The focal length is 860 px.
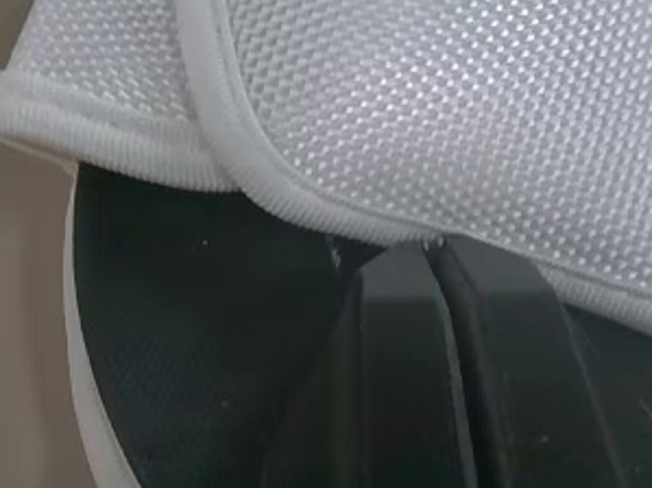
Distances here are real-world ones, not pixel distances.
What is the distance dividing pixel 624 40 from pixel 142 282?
66 millimetres

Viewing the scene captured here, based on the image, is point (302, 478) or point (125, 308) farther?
point (125, 308)

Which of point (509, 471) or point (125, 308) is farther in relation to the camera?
point (125, 308)

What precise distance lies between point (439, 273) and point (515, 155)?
21mm

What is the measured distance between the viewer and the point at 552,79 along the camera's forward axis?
101mm

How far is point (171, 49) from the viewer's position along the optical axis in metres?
0.100

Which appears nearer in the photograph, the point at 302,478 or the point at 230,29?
the point at 302,478

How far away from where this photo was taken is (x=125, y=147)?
0.098 m

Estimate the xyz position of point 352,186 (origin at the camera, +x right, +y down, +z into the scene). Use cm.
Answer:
(0.3, -0.6, 9.4)

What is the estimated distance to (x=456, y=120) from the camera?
96mm

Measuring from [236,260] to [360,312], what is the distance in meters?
0.028

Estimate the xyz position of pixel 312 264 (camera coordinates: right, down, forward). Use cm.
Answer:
(-0.1, 0.2, 9.7)

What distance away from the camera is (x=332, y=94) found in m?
0.096

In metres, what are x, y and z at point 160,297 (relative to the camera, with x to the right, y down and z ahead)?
(-0.019, 0.006, 0.098)

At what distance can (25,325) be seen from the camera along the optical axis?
0.119 m

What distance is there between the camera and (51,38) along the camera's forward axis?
0.335 feet

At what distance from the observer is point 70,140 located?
0.326 ft

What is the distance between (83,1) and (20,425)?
54 mm

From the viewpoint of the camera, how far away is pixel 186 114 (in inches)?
3.88
